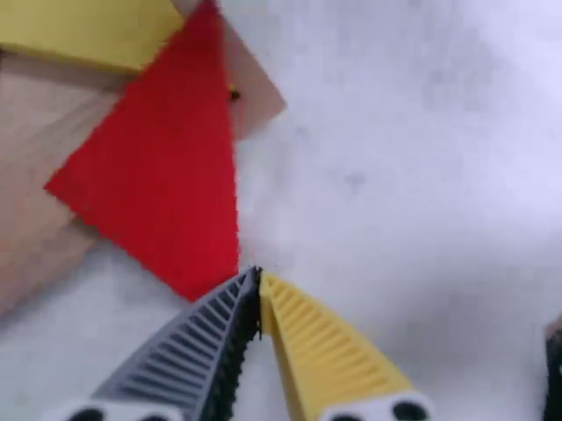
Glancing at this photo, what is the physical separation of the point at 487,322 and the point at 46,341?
146 millimetres

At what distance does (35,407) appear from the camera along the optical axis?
0.13 m

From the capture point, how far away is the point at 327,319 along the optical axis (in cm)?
10.6

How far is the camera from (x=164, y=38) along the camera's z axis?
11.9 centimetres

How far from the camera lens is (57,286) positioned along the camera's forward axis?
0.13 m

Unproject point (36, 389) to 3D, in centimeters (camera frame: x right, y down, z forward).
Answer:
(-7.8, 5.7, 12.7)

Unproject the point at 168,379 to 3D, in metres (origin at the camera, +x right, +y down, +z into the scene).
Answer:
(-0.024, 0.036, 0.085)

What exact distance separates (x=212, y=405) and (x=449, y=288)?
0.09 m

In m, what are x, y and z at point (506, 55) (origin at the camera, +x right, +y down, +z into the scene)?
(0.077, -0.053, 0.135)

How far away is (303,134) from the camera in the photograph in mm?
131

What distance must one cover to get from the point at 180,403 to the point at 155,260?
0.173 feet

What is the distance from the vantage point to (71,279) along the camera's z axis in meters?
0.13

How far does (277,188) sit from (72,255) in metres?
0.07

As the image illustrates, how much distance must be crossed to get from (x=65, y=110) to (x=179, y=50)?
0.04 metres

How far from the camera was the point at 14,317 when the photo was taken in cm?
12.6

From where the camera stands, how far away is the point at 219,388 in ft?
0.28

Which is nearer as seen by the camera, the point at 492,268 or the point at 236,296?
the point at 236,296

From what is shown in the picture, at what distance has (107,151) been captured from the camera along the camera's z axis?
118 mm

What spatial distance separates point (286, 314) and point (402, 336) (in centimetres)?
4.9
